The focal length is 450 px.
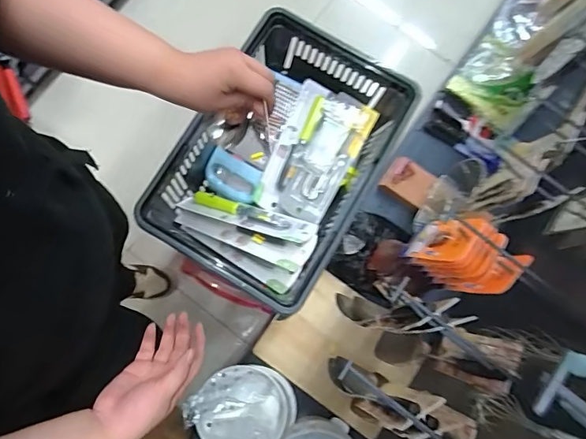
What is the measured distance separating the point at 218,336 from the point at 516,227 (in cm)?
94.2

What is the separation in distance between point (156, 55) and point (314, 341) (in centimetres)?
97.3

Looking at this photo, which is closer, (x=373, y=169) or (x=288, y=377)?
(x=373, y=169)

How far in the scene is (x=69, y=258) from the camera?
39.3 centimetres

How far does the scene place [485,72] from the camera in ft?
4.77

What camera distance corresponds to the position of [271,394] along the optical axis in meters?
1.14

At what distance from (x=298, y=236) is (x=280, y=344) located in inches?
20.96

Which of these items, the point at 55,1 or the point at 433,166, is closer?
the point at 55,1

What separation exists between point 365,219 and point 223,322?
0.55m

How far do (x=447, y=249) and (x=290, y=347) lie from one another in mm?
658

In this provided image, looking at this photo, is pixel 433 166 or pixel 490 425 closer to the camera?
pixel 490 425

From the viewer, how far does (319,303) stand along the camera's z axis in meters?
1.30

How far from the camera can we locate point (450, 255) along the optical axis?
0.70 m

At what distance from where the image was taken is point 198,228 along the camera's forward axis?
2.812 ft

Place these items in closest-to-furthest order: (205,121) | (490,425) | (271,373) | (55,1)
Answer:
(55,1) < (490,425) < (205,121) < (271,373)

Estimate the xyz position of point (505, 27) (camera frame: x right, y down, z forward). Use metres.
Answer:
(0.692, -0.635, 1.544)

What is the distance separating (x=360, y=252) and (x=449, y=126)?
50.5 cm

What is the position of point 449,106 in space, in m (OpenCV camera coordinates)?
(0.486, -0.354, 1.452)

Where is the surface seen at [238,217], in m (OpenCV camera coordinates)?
(-0.103, -0.005, 0.821)

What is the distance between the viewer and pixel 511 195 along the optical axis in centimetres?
73.0

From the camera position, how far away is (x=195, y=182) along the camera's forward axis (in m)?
0.94

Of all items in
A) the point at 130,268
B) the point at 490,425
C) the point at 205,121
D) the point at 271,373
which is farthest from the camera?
the point at 130,268

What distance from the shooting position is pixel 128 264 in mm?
1368
